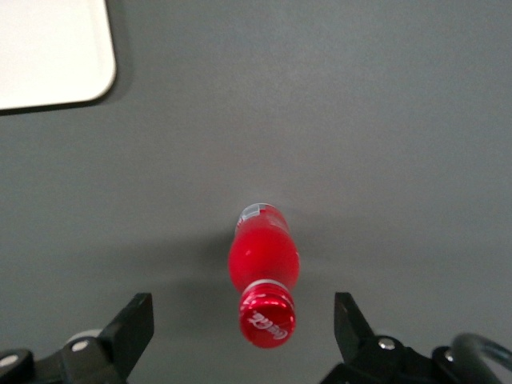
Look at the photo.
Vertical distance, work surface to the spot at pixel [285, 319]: 0.18 meters
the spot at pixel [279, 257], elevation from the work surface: 0.13 meters
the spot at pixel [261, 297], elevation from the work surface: 0.18 meters
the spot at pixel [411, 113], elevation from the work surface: 0.00 meters
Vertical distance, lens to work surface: 0.31 meters
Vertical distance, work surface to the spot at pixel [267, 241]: 0.12 meters
